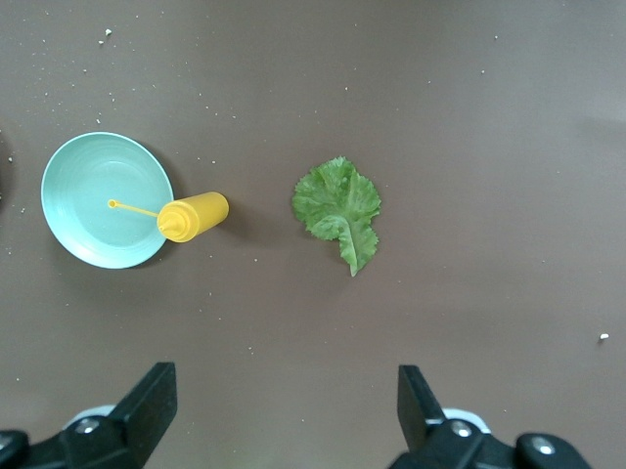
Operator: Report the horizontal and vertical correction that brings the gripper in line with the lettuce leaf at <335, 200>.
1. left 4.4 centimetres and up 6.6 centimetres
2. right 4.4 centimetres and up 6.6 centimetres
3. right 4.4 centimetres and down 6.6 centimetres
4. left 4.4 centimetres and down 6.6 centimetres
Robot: 2.
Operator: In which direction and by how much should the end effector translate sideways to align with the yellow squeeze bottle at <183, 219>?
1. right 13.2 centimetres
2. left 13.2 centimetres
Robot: 2.
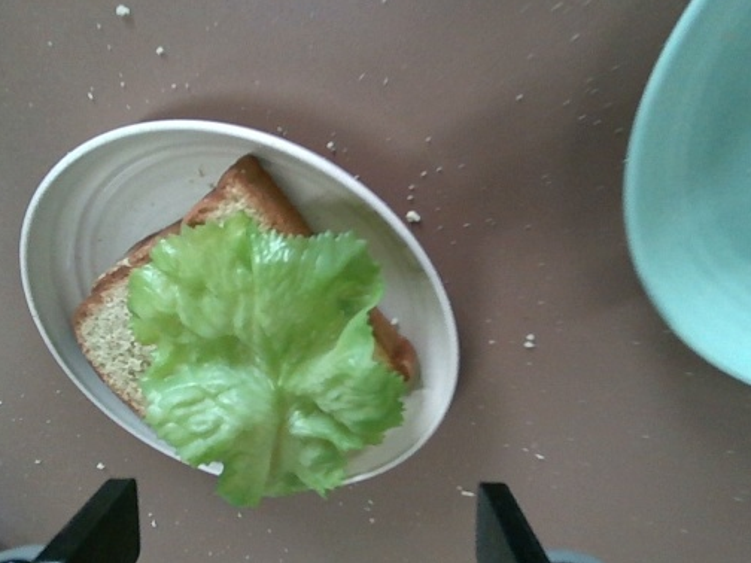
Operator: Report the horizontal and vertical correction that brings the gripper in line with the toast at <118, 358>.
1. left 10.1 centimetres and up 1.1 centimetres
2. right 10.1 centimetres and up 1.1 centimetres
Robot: 1.
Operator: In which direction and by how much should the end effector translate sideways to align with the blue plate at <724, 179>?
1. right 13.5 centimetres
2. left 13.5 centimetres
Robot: 1.
